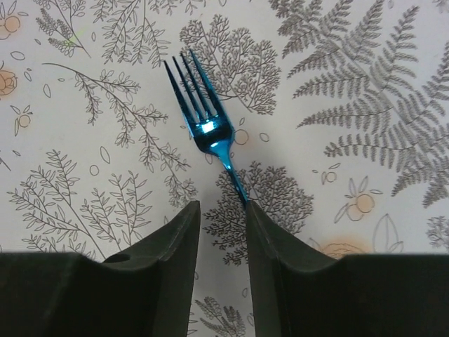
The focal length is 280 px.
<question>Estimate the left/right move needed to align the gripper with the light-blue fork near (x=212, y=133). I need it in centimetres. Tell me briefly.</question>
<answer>About 0.6 centimetres to the left.</answer>
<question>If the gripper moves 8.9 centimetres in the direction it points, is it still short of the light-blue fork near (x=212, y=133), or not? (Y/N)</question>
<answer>N.</answer>
